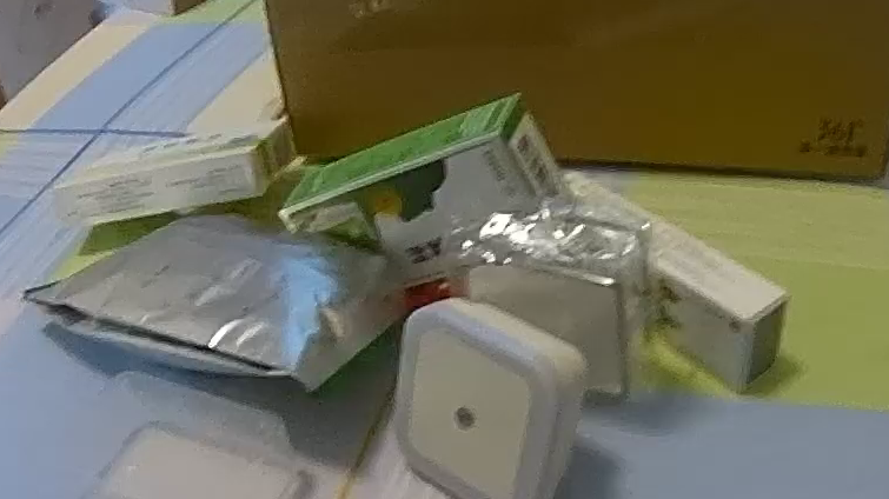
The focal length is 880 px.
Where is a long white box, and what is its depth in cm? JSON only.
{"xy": [172, 174], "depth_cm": 40.0}
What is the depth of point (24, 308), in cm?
39.1
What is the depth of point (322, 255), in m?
0.341
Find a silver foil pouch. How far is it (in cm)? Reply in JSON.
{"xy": [231, 298], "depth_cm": 31.9}
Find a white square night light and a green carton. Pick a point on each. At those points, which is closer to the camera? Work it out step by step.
White square night light: at (490, 410), depth: about 29.2 cm
Green carton: at (431, 180), depth: about 33.3 cm
Compare the depths: 29.2 < 33.3
Closer to the camera: white square night light
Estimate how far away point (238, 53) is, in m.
0.589
